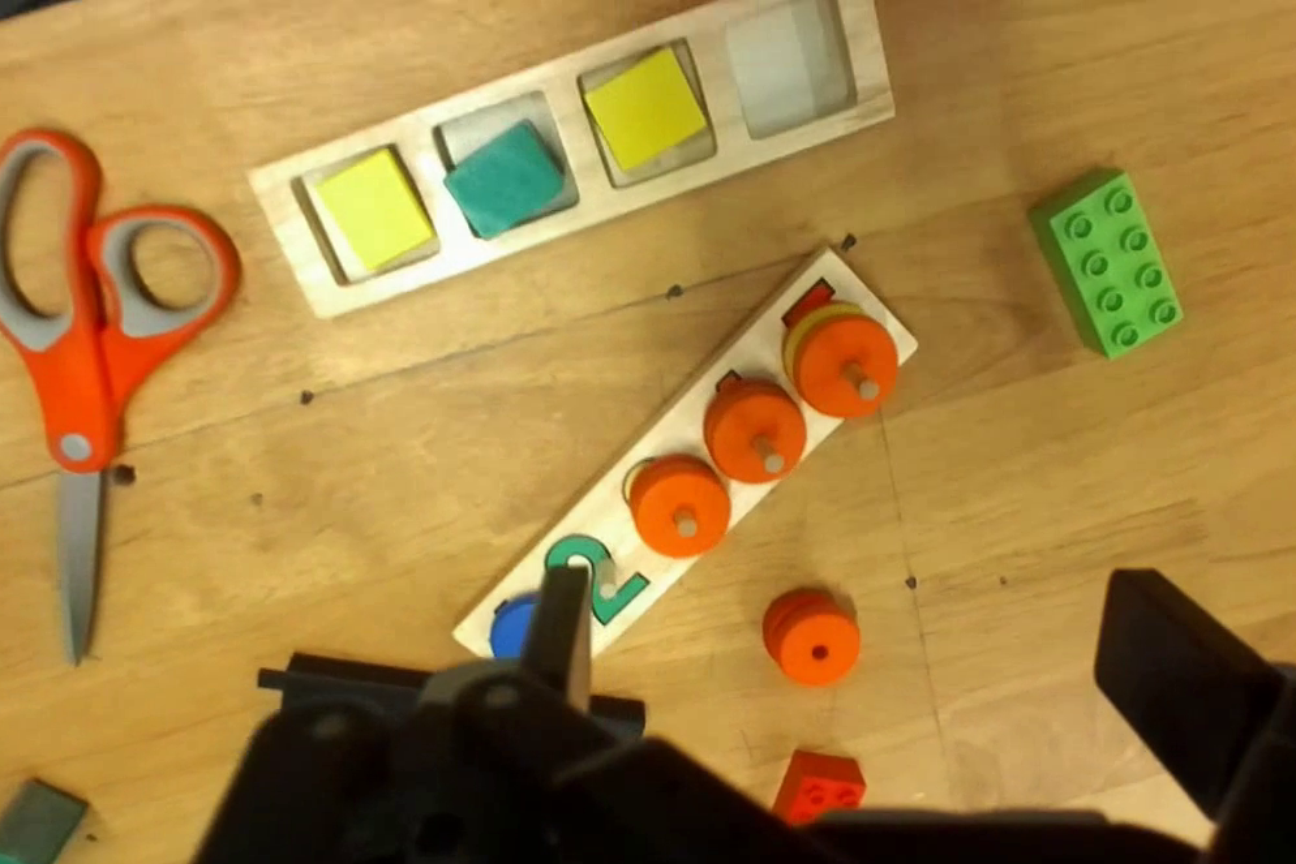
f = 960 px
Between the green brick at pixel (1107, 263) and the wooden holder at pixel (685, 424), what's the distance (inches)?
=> 6.5 in
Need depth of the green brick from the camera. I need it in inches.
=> 13.8 in
